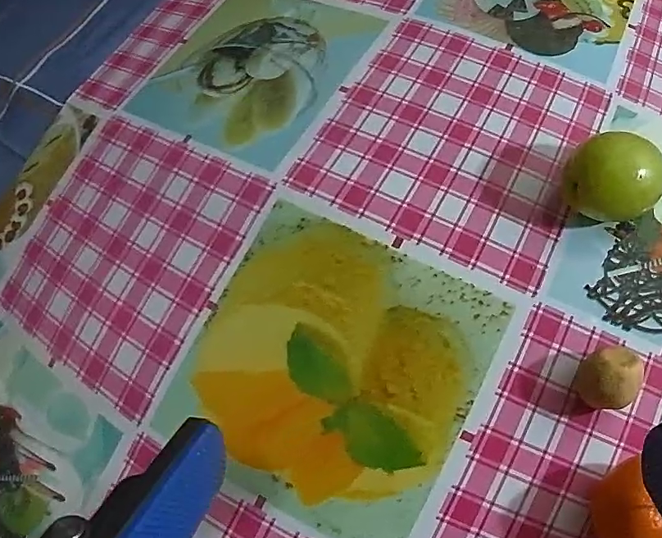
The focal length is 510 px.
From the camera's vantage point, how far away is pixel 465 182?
21.6 centimetres

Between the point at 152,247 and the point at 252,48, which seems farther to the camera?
the point at 252,48

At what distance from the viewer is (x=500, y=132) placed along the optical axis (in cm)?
22.3

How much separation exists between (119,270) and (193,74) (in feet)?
0.391

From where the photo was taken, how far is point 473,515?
166 millimetres

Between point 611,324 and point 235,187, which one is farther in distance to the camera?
point 235,187

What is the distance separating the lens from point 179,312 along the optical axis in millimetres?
216

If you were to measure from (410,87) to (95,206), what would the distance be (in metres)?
0.174

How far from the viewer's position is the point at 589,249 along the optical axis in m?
0.196

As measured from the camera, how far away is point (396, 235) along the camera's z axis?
8.31 inches

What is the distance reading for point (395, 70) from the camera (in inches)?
9.68

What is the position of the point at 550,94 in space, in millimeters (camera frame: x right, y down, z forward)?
(108, -90, 227)

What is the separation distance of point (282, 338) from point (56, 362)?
11.7cm

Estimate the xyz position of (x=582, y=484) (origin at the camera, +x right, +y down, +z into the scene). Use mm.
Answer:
(93, 83, 162)

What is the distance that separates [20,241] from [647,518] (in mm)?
319

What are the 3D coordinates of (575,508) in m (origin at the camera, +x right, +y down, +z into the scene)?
(0.089, 0.092, 0.159)

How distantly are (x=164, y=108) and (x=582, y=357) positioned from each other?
0.245m

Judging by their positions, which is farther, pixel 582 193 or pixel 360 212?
pixel 360 212

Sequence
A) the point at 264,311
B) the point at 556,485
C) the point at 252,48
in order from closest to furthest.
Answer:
1. the point at 556,485
2. the point at 264,311
3. the point at 252,48

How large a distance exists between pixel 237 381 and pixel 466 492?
0.328 feet

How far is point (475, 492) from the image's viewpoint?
0.169 metres

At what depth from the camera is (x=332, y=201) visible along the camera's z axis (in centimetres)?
22.2

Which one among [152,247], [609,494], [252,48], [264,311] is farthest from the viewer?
[252,48]
